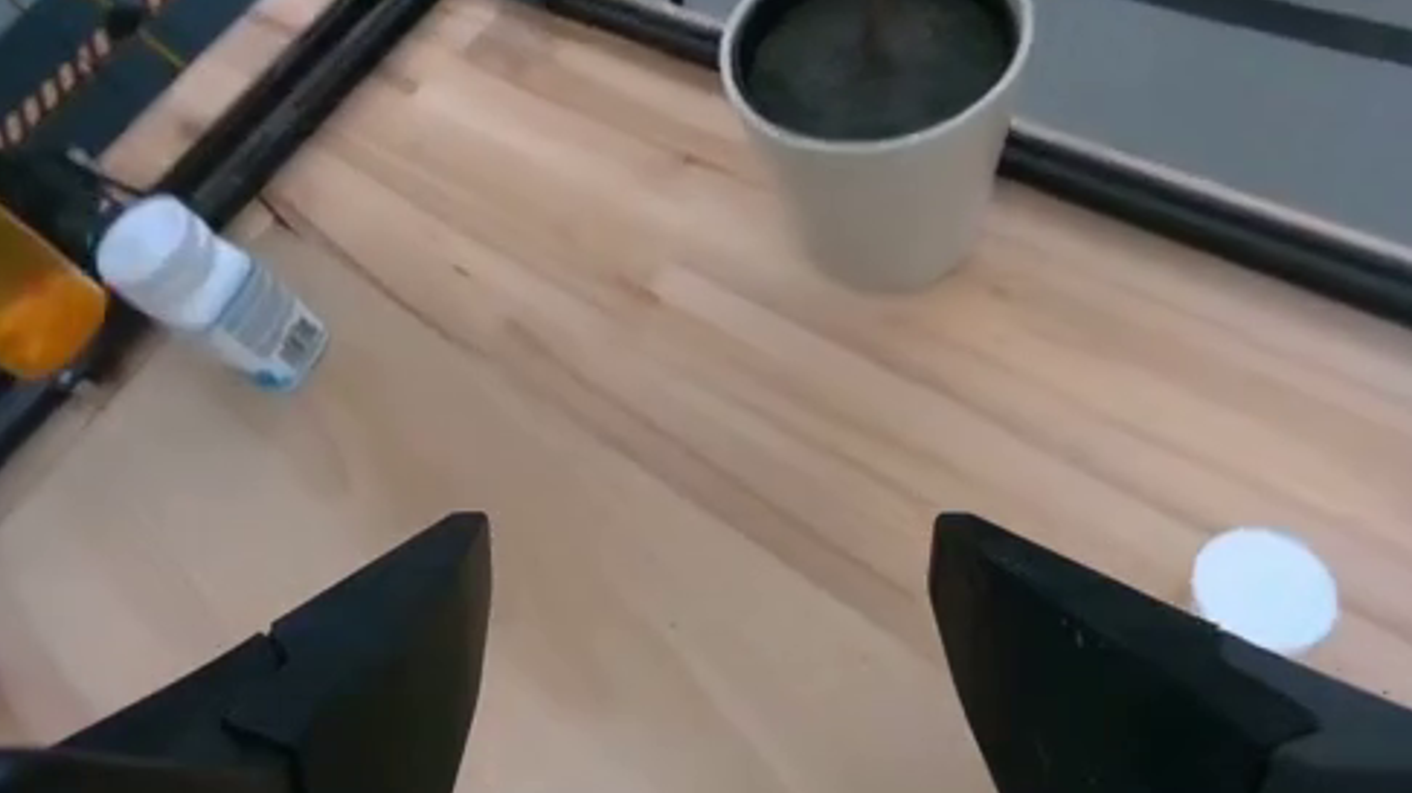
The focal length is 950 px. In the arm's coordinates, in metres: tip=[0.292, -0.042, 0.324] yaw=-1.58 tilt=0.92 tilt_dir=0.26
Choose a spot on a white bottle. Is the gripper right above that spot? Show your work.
White bottle: pixel (190, 280)
Going straight down, the gripper lands at: (888, 768)
Gap right in the picture ≈ -0.220 m
Gap up in the picture ≈ 0.166 m
Picture right, in the arm's axes = (cos(yaw), sin(yaw)) = (cos(-1.58), sin(-1.58)) = (-0.009, -1.000)
Picture up, in the arm's axes = (-sin(yaw), cos(yaw)) = (1.000, -0.009)
Move = gap right × picture right + gap up × picture up = -0.220 × (-0.009, -1.000) + 0.166 × (1.000, -0.009) = (0.168, 0.219) m
Target = tip + move = (0.292, -0.042) + (0.168, 0.219) = (0.460, 0.177) m
Length of the move = √(0.168² + 0.219²) = 0.276 m
Lined up (within 0.02 m)? 0.276 ≥ 0.02, so no
